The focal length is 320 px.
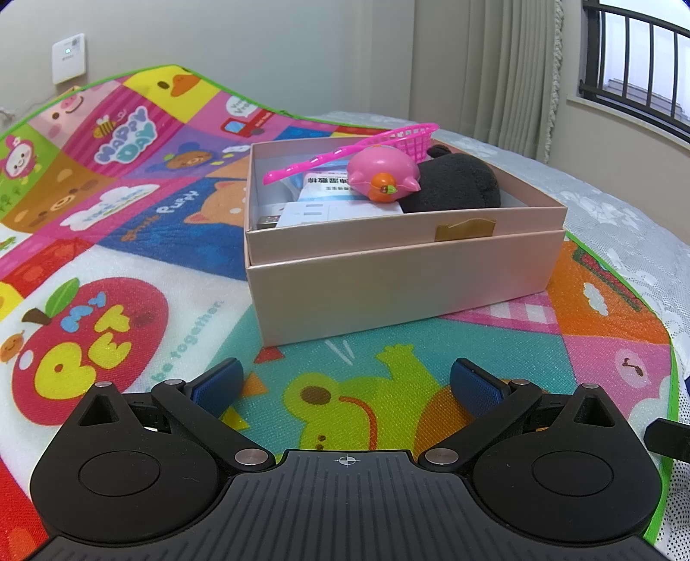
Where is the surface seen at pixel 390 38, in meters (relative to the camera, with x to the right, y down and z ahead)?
(0.188, -1.036, 1.064)

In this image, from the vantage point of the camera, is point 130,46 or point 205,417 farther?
point 130,46

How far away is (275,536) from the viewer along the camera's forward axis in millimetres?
39

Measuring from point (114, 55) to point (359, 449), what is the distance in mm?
1279

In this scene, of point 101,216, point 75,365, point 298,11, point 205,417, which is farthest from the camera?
point 298,11

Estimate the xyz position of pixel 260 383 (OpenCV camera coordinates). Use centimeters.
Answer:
(-4.1, 4.7, 14.5)

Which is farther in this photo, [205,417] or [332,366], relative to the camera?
[332,366]

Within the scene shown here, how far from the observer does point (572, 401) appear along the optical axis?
73 millimetres

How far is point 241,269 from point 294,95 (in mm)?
1141

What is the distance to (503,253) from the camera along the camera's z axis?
172mm

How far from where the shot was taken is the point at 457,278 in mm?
174

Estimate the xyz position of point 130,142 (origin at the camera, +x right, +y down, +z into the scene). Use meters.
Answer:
(-0.425, -0.280, 0.486)

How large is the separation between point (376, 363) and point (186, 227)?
226mm

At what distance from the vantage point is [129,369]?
143mm

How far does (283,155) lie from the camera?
0.946 ft

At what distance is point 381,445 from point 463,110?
1804 mm

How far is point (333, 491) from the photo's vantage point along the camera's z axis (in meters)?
0.051

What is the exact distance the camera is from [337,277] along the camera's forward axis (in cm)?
15.2

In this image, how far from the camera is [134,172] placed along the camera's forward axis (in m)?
0.455

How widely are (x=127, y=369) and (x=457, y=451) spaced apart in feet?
0.544

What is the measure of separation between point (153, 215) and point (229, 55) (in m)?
0.979

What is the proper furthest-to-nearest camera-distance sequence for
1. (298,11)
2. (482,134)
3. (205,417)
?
(482,134)
(298,11)
(205,417)
